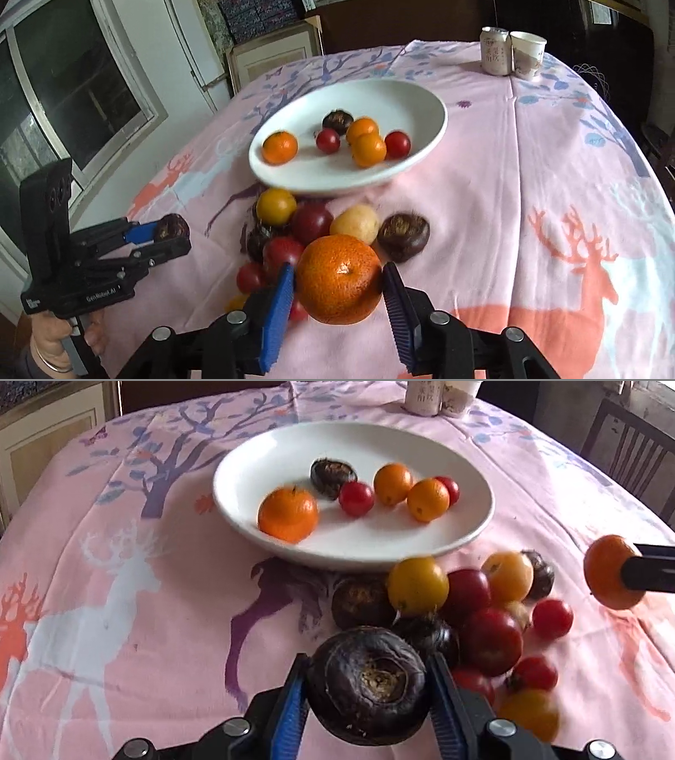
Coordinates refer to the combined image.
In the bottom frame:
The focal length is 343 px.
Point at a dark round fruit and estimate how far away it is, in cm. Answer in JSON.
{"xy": [367, 697], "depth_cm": 10.0}
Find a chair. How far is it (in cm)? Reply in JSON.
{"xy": [638, 462], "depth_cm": 72.7}
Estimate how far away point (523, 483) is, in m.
0.394
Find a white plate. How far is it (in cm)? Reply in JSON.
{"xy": [262, 462], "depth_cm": 32.5}
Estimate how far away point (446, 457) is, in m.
0.358
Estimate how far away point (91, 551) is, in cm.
23.4
